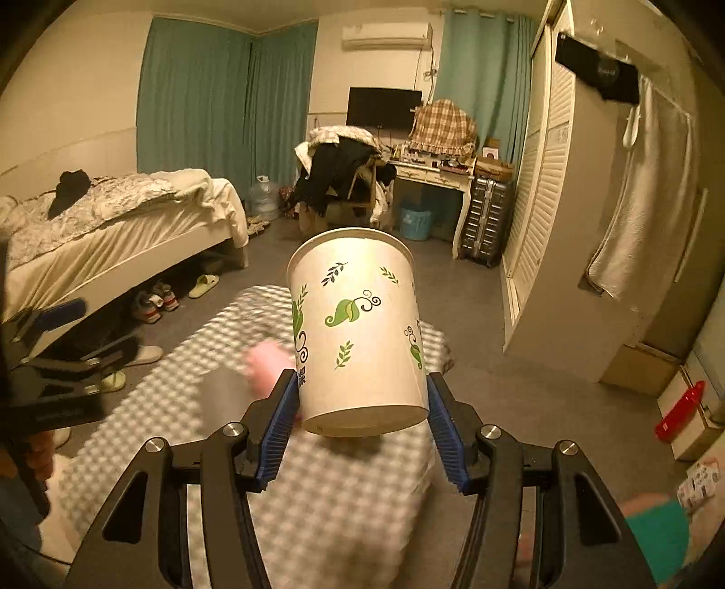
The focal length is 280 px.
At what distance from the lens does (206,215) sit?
4.271 ft

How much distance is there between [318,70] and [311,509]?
11.373 ft

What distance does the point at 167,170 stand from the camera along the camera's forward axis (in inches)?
83.97

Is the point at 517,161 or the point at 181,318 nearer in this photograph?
the point at 181,318

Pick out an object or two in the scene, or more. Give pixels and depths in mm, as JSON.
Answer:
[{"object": "checkered table", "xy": [326, 508], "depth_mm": 223}]

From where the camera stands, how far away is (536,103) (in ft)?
4.622

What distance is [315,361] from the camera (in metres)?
0.103

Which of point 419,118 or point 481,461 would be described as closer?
point 481,461

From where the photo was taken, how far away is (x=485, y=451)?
2.73 inches

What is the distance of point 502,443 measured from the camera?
0.068 meters

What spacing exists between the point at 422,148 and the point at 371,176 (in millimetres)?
757

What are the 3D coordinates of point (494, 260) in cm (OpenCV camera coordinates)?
(112.7, -37.5, 219.5)

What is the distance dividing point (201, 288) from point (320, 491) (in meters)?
1.519

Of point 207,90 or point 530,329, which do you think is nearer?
point 530,329

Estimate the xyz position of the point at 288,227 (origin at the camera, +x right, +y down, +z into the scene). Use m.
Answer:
(-0.705, -0.720, 2.512)

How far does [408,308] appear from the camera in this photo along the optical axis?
0.385 ft

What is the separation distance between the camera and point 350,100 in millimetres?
2256

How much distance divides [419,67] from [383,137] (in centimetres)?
84.1
